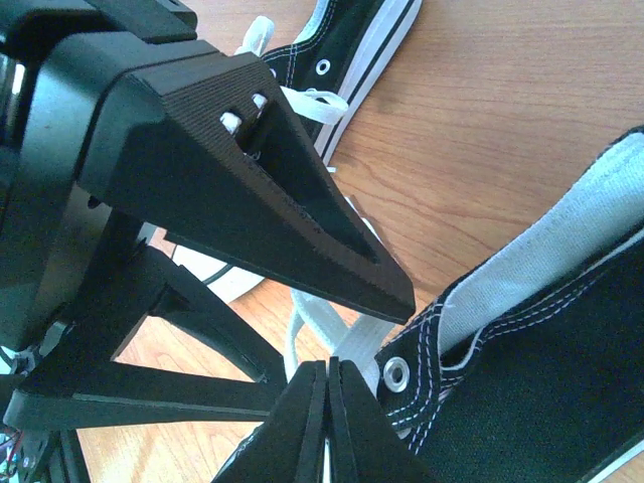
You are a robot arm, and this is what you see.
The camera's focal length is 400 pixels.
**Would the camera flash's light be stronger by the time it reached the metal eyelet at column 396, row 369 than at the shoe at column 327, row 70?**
Yes

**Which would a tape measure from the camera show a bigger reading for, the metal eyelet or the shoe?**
The shoe

